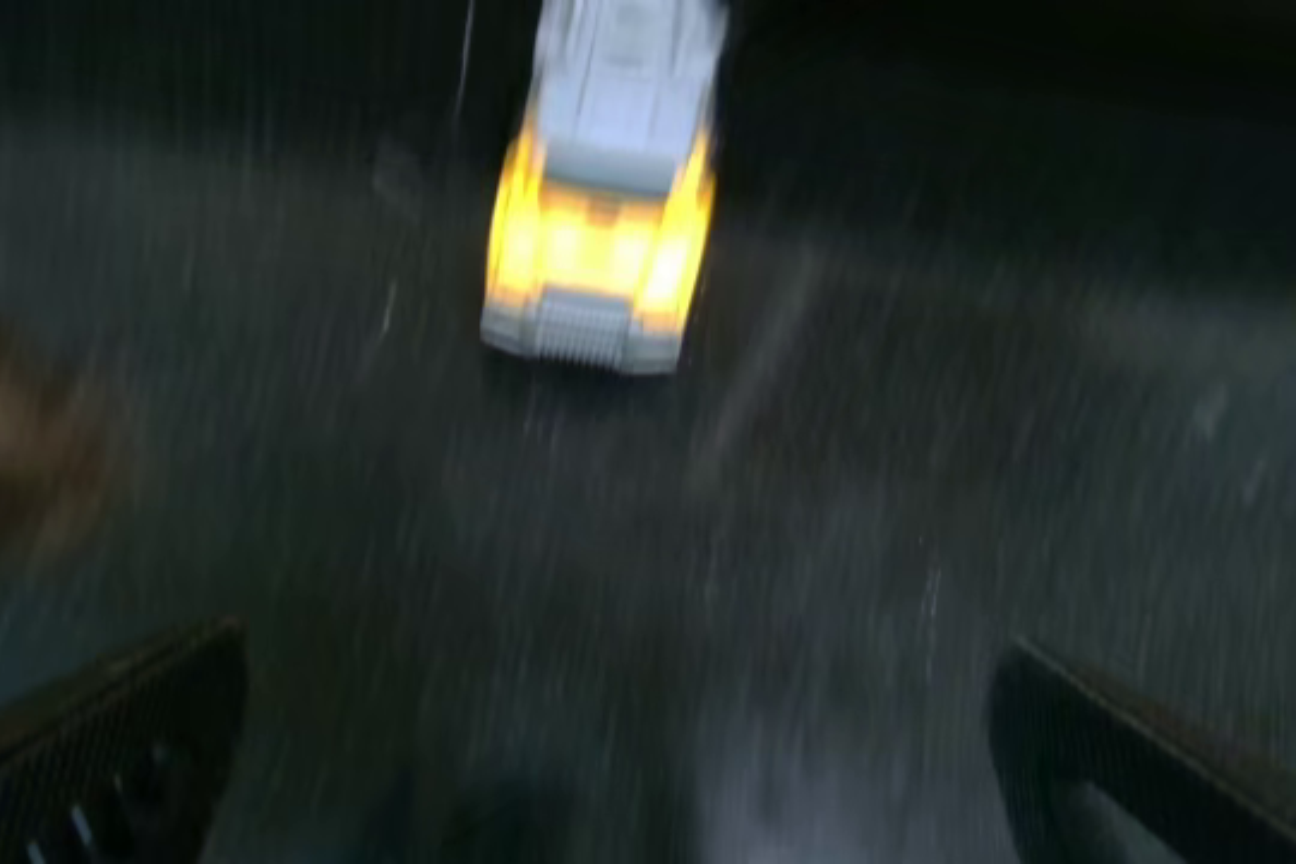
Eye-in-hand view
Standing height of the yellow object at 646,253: 5.7 centimeters.
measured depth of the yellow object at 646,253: 19.9 centimeters.
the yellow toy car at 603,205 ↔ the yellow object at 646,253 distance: 1.7 centimeters.
